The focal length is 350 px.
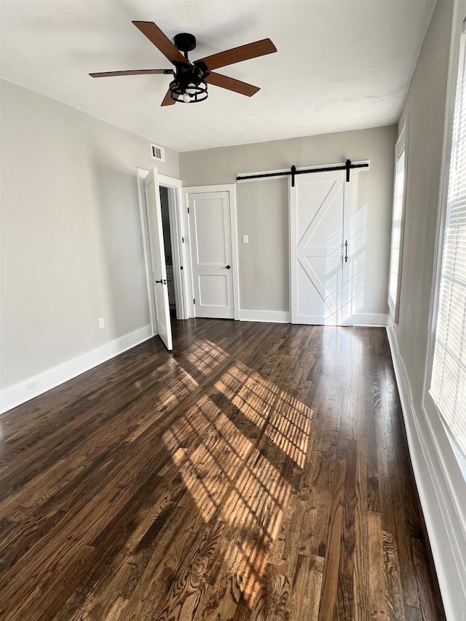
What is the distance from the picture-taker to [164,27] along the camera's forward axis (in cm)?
229

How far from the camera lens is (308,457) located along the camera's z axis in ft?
7.30

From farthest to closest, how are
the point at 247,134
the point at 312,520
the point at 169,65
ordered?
the point at 247,134 → the point at 169,65 → the point at 312,520

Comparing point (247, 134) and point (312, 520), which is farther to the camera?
point (247, 134)

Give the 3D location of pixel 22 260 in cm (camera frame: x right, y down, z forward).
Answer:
(-184, -43, 311)

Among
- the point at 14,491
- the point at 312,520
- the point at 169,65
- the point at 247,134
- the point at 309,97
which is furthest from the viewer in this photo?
the point at 247,134

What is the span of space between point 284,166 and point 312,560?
4842 millimetres

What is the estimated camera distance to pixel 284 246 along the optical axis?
540 centimetres

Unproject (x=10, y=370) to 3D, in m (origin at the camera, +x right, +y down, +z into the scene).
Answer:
(-1.91, 0.52, 3.04)

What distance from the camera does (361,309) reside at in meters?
5.17

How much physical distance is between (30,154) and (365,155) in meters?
4.01

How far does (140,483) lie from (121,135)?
393cm

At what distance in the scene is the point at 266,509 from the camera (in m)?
1.83

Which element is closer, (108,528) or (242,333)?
(108,528)

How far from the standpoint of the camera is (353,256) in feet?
16.6

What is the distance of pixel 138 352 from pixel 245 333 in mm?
1519

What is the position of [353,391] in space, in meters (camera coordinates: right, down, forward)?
(1.05, 0.70, 3.07)

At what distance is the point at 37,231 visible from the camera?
10.6 ft

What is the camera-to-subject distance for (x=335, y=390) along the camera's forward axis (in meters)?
3.11

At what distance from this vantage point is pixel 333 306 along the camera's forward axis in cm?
527

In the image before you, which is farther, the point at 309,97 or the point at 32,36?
the point at 309,97

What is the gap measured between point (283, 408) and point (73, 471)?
155 cm

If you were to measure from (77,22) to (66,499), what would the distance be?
284cm
